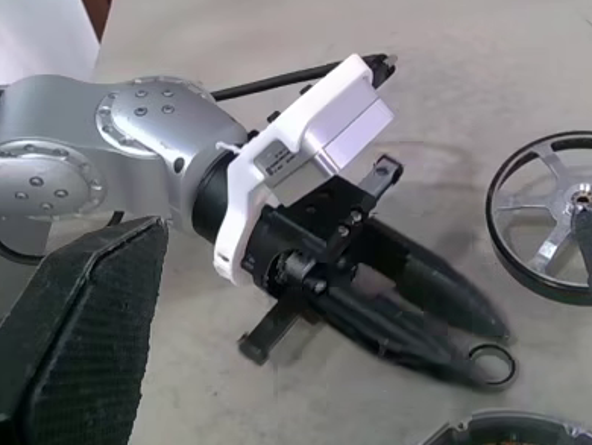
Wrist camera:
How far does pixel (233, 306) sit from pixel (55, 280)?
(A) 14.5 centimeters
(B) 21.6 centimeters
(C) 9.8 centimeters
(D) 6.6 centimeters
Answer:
(B)
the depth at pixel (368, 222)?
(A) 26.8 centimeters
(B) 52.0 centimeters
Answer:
(A)
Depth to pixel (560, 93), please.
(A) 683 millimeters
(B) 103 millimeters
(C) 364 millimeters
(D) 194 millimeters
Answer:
(C)
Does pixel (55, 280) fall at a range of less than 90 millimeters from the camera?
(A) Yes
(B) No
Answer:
(A)
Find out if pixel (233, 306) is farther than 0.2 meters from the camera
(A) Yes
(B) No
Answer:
(A)
